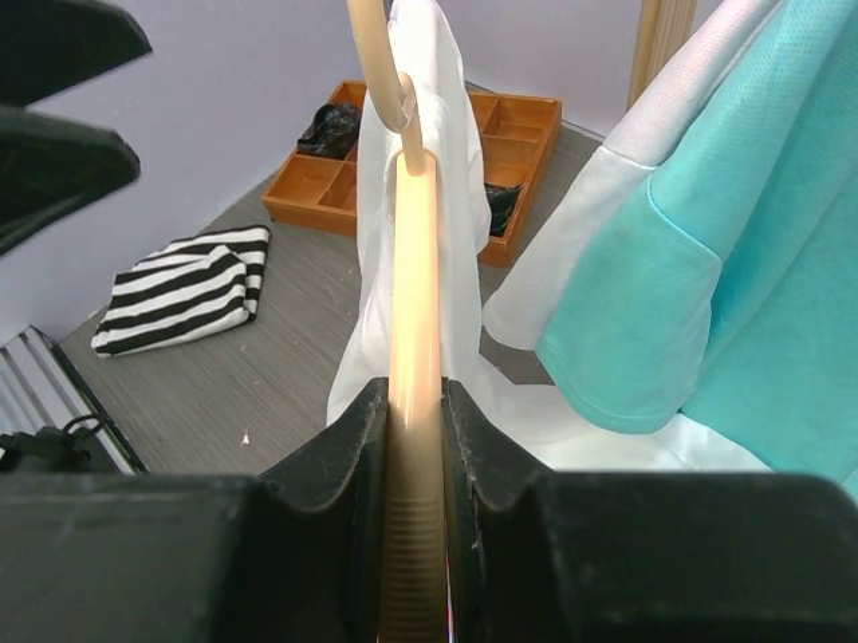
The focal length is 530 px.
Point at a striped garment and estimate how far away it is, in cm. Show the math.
Location: (192, 291)
Opposite edges: (106, 309), (263, 272)
Size in the image = √((263 − 106)² + (309 − 272)²) = 161 px
Actual size ≈ 21.5 cm
Distance = focal length × actual size ÷ size in the image = 530 × 21.5 ÷ 161 = 70.8 cm
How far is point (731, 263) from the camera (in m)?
0.263
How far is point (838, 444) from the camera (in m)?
0.355
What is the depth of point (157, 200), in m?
0.754
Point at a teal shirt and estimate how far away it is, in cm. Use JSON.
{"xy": [707, 307], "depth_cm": 24.7}
